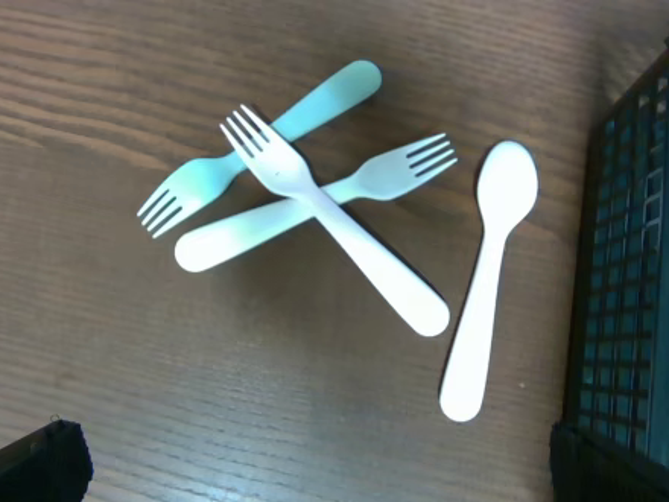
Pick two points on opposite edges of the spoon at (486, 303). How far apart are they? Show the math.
Actual size ≈ 15.8 cm
Endpoints: (465, 421), (515, 144)
Apparent size = √((515 - 465)² + (421 - 144)²) = 281 px
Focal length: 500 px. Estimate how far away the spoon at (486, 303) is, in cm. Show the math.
Distance from the camera = focal length × actual size / apparent size = 500 × 15.8 / 281 = 28.1 cm
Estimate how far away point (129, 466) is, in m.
0.251
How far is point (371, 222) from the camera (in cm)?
27.6
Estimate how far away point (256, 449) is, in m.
0.255
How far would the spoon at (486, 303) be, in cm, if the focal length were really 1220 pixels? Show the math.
Distance from the camera = focal length × actual size / apparent size = 1220 × 15.8 / 281 = 68.6 cm
